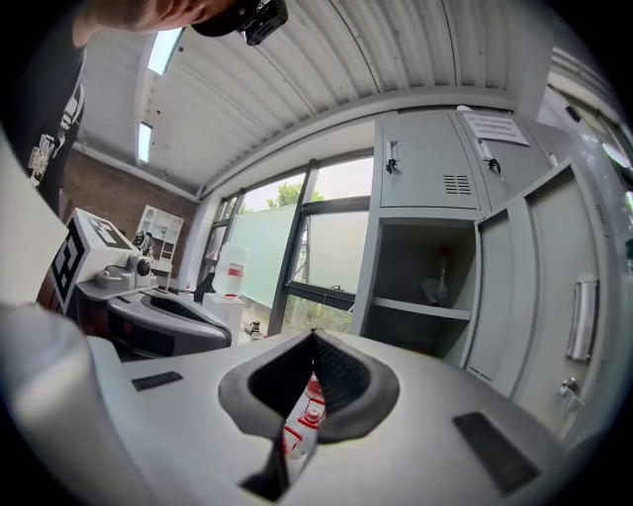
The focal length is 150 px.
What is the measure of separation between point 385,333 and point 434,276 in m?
0.35

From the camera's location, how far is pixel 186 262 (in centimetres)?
274.2

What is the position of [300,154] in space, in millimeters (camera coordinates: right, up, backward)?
(-191, 1239, -1634)

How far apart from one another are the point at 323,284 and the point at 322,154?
4.879 ft

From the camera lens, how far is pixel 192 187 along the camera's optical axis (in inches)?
122.66

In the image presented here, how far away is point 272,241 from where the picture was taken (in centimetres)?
175.9

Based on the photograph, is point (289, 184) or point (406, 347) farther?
point (289, 184)

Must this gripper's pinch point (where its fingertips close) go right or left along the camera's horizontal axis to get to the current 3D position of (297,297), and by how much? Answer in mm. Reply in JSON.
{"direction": "left", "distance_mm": 175}

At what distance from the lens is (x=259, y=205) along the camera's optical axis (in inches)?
85.48

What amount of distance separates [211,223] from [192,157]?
1454mm

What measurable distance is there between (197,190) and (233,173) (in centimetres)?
197.2

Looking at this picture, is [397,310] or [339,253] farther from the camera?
[339,253]

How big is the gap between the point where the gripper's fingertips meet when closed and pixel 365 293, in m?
0.28

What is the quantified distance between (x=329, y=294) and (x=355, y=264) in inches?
12.66

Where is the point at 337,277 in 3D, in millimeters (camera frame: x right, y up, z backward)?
(189, -192, -1258)

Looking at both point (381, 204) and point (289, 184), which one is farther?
point (289, 184)

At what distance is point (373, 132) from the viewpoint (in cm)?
115.7

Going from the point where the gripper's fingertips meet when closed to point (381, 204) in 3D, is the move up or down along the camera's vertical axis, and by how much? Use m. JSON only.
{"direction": "up", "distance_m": 0.194}

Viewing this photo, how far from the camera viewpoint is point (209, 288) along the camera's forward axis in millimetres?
1612

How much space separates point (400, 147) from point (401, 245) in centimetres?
36.9

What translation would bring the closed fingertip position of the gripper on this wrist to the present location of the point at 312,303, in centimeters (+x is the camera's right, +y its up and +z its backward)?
(-2.6, -40.1, -123.0)

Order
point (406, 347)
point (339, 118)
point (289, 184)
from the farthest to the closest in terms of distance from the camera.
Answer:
point (289, 184) → point (339, 118) → point (406, 347)

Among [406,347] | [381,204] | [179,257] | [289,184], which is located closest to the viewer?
[381,204]

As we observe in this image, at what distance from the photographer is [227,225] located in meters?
2.44

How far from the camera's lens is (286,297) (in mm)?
1468

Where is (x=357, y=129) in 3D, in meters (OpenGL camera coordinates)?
(0.406, 1.212, -1.168)

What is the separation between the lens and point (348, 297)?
43.20 inches
